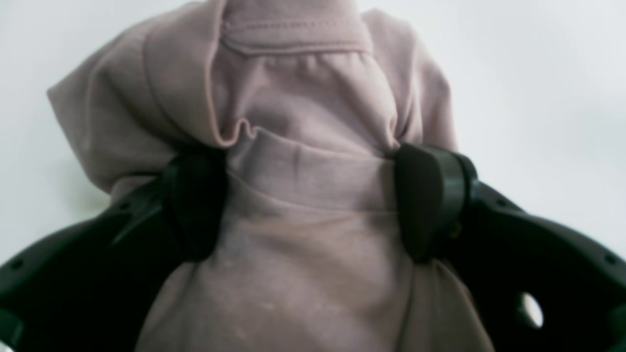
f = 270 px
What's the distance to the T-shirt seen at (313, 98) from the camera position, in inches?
3.4
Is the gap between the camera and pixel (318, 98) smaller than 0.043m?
no
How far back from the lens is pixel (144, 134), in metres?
0.085
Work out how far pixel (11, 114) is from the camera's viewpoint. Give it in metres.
0.148
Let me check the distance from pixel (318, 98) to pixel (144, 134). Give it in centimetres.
5.7
